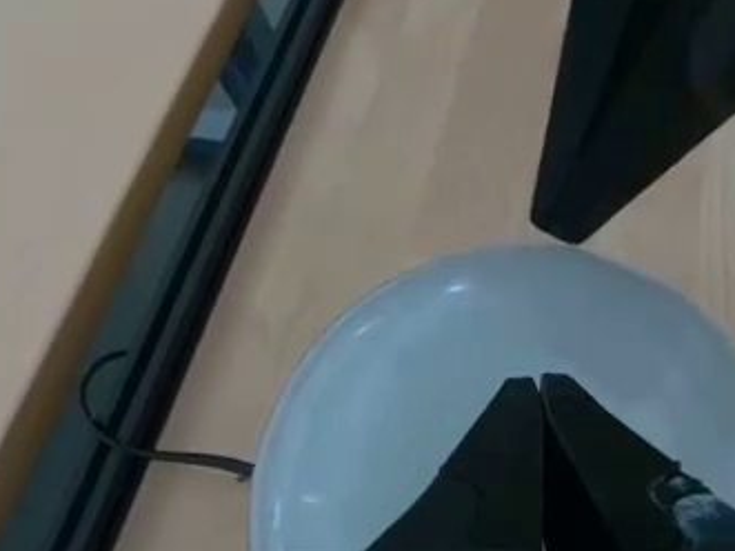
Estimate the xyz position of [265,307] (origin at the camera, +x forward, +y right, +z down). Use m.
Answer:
(0.342, -0.045, 0.015)

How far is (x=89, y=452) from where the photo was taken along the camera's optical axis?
1.042 feet

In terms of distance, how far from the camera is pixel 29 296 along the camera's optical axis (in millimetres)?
382

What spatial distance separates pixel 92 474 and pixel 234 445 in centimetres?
5.7

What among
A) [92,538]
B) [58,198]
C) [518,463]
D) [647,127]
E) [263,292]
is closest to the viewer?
[518,463]

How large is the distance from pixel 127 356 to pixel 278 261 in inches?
3.07

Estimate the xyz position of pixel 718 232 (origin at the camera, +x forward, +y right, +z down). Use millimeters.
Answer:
(293, 152, -19)

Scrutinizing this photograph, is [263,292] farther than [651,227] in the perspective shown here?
Yes

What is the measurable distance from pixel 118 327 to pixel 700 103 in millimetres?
297

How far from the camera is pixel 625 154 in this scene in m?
0.13

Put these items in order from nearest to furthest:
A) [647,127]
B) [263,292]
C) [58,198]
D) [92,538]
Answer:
[647,127]
[92,538]
[263,292]
[58,198]

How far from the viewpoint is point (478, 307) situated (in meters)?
0.14

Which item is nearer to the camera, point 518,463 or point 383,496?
point 518,463

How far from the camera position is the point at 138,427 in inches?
12.59

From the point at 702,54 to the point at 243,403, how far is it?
255mm

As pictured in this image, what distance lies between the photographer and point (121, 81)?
43.1 centimetres

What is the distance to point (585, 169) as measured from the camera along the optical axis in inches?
5.10

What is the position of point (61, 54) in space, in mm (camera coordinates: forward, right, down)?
(455, -178, -130)

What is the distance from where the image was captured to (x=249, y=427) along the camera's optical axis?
319mm

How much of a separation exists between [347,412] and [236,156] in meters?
0.26

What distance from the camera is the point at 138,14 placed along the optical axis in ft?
1.48

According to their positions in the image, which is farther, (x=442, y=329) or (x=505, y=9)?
(x=505, y=9)

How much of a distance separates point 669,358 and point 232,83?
0.33 meters
